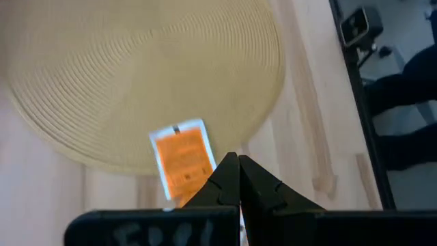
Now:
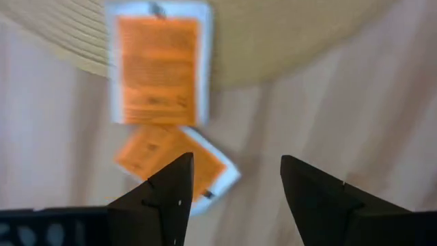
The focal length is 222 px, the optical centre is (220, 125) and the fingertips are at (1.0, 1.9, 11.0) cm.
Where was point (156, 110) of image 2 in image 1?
[190, 181]
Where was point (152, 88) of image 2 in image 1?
[184, 169]
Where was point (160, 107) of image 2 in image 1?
[192, 178]
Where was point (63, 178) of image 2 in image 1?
out of view
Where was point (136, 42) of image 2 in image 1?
[169, 149]
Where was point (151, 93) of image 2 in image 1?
[184, 172]
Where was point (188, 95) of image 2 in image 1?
[206, 166]
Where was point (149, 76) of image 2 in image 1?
[180, 164]
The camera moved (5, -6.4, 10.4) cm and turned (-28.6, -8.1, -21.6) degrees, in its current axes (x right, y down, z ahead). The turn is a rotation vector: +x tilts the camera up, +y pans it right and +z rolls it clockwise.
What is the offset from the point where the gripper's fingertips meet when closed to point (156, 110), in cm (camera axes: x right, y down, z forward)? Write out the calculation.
Same point in image 1: (190, 181)
Lens distortion: small
Corrected for the turn = (190, 181) rotated by (28.6, 8.1, 21.6) degrees = (224, 61)
Shift in x = 224 − 156 = 68 px
Pixels from centre = 224 − 220 = 4 px
Depth = (focal length × move right − pixels from centre × move ahead) / shift = (222 × 5 − 4 × 10.4) / 68 = (1110 − 41.6) / 68 = 1068.4 / 68 = 15.7 cm
Right of the camera = (x − centre x) × depth / focal length = (156 − 220) × 15.7 / 222 = -4.5 cm
Down from the camera = (y − centre y) × depth / focal length = (110 − 125) × 15.7 / 222 = -1.1 cm
From the fingertips = (right, down, depth) − fingertips = (-4.5, -1.1, 15.7) − (1.0, 1.9, 11.0) = (-5.5, -3.0, 4.7) cm
Would the fingertips close on that exact spot? no
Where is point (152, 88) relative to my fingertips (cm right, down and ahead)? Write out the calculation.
Same point in image 1: (184, 169)
Lens distortion: small
Corrected for the turn = (184, 169) rotated by (28.6, 8.1, 21.6) degrees = (222, 47)
Shift in x = 222 − 152 = 70 px
Pixels from centre = 222 − 220 = 2 px
Depth = (focal length × move right − pixels from centre × move ahead) / shift = (222 × 5 − 2 × 10.4) / 70 = (1110 − 20.8) / 70 = 1089.2 / 70 = 15.6 cm
Right of the camera = (x − centre x) × depth / focal length = (152 − 220) × 15.6 / 222 = -4.8 cm
Down from the camera = (y − centre y) × depth / focal length = (88 − 125) × 15.6 / 222 = -2.6 cm
From the fingertips = (right, down, depth) − fingertips = (-4.8, -2.6, 15.6) − (1.0, 1.9, 11.0) = (-5.8, -4.5, 4.6) cm
Would the fingertips close on that exact spot? no
